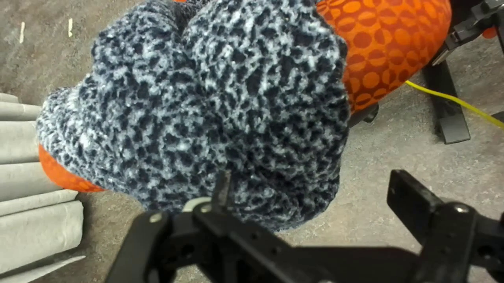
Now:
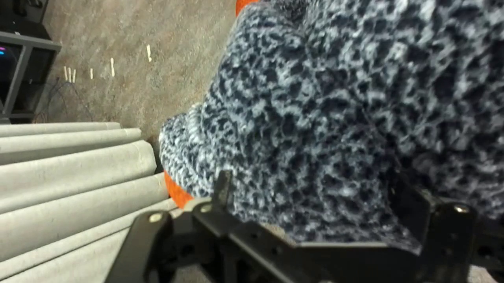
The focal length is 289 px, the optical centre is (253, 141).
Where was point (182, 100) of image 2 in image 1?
hidden
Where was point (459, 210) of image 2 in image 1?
on the gripper
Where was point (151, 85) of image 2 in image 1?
[66, 63]
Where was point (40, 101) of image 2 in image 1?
out of view
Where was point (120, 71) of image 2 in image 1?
[30, 39]
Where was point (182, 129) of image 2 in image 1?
[65, 99]
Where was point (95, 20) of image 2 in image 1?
out of view
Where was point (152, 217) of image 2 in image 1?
on the gripper
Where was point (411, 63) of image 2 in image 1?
[233, 62]
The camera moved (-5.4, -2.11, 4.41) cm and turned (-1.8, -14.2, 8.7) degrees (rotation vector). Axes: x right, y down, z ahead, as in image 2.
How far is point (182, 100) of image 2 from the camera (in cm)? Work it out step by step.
Same point in image 1: hidden, so can't triangulate
Estimated depth ≈ 176.1 cm
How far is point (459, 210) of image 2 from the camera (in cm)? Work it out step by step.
Same point in image 1: it moves with the camera, so can't triangulate
Estimated depth ≈ 11.2 cm
